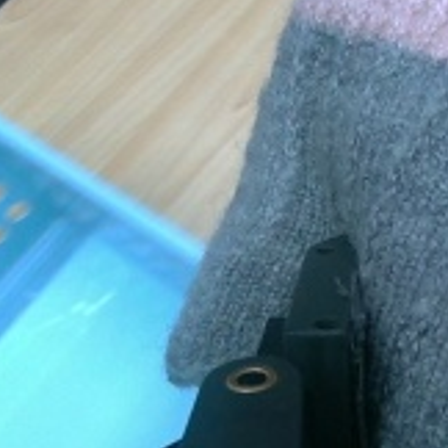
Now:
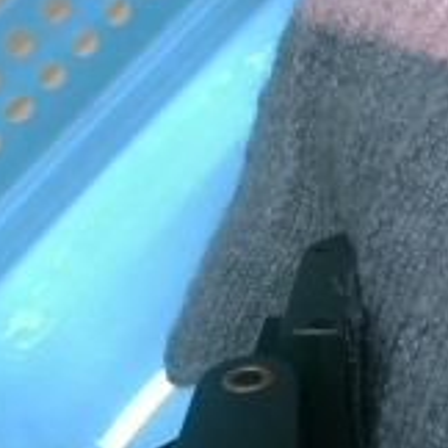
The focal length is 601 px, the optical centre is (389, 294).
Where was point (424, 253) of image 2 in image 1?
moved
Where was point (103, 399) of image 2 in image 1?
out of view
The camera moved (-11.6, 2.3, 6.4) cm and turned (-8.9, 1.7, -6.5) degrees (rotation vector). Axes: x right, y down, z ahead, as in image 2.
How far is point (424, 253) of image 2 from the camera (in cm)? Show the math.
Match in image 1: it moved, so can't triangulate
Depth ≈ 8.9 cm
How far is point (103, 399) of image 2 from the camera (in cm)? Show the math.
Match in image 1: out of view, so can't triangulate
Depth ≈ 18.9 cm
